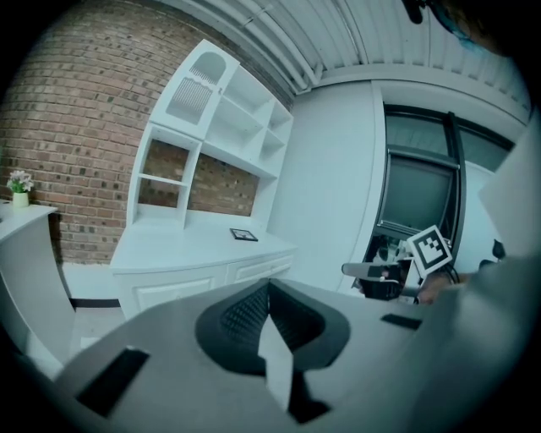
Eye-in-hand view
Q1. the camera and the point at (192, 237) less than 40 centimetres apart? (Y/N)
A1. N

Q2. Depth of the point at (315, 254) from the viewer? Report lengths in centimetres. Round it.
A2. around 113 centimetres

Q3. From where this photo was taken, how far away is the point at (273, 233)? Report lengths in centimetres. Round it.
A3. around 143 centimetres

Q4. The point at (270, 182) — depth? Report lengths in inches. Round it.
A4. around 46 inches

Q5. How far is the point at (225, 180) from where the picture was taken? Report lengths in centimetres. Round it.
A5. around 108 centimetres

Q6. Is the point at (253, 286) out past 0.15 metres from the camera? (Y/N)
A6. N

